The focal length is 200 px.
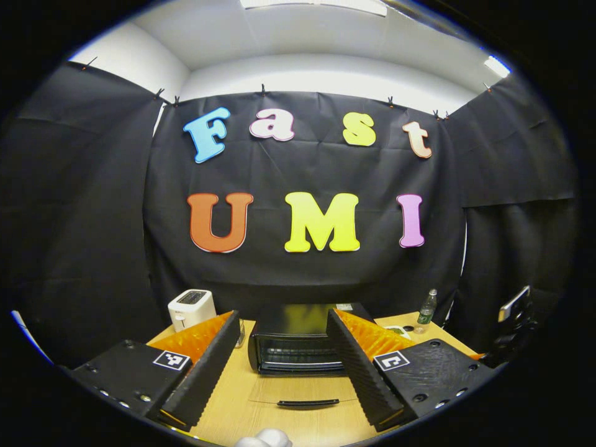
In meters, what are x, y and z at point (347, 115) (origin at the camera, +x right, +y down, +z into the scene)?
(0.270, -0.643, 0.877)

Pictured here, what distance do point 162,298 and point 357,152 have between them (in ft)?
4.11

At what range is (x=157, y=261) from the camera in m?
0.75

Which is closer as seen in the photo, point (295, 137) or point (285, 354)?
point (285, 354)

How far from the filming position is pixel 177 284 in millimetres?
753

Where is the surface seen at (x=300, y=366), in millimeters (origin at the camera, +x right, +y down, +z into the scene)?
(12, 427, 393)

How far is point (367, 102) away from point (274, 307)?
1232 mm

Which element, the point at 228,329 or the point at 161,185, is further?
the point at 161,185

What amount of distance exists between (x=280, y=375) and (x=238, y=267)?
1.668ft

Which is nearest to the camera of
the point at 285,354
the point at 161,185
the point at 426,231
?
the point at 285,354

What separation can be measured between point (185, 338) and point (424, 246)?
1020 mm

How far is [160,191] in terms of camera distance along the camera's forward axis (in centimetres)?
73.5

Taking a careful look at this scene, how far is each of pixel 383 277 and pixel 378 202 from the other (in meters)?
0.39

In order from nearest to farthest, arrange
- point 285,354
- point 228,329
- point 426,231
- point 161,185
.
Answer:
point 228,329 → point 285,354 → point 161,185 → point 426,231

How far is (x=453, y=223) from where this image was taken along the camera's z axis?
801 millimetres

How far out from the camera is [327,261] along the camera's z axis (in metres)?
0.80

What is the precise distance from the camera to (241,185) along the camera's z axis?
81.1cm

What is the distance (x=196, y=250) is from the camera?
2.500 feet

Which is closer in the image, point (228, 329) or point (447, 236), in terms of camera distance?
point (228, 329)

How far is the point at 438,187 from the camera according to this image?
846 millimetres

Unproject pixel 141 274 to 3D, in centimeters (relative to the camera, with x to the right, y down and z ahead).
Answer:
(-69.2, 25.3, 65.2)

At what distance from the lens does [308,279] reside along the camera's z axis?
2.560 feet

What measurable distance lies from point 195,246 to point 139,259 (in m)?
0.29
